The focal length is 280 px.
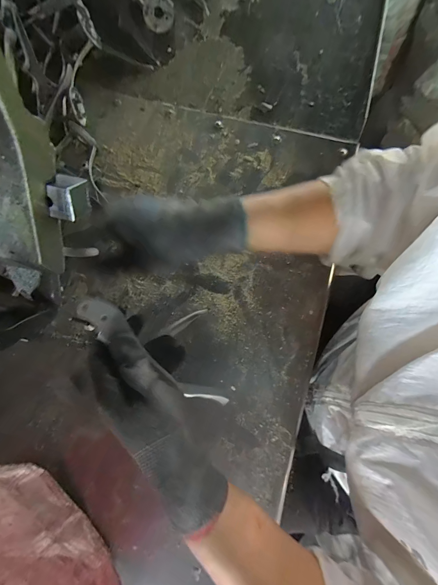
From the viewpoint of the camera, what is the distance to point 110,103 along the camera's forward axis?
0.435 m

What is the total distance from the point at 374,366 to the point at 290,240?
0.442 feet

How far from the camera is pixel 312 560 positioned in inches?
8.27

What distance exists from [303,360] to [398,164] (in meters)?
0.221

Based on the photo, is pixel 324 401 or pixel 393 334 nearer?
pixel 393 334

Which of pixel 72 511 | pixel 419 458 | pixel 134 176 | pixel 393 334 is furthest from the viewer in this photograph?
pixel 134 176

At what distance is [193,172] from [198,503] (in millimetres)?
383

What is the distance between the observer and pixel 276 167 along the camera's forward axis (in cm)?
40.6

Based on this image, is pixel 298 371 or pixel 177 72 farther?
pixel 177 72

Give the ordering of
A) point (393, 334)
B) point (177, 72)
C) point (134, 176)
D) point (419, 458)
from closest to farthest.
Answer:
point (419, 458) < point (393, 334) < point (134, 176) < point (177, 72)

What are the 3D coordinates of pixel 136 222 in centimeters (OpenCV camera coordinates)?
(-7.3, -6.1, 25.5)

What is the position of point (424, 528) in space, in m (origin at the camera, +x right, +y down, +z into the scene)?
(0.112, 0.128, 0.143)

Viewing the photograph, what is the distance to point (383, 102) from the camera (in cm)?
111.9

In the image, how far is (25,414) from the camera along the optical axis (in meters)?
0.329

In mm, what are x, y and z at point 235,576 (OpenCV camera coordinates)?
(11, 193, 178)

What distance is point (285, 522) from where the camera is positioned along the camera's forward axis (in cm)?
37.2

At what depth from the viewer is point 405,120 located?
1.045 m

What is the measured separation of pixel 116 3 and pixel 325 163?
15.22 inches

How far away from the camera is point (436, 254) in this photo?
0.165 meters

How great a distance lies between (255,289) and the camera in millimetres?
366

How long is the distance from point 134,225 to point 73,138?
25.0 cm

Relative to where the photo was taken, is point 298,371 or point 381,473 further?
point 298,371

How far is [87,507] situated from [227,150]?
1.586ft
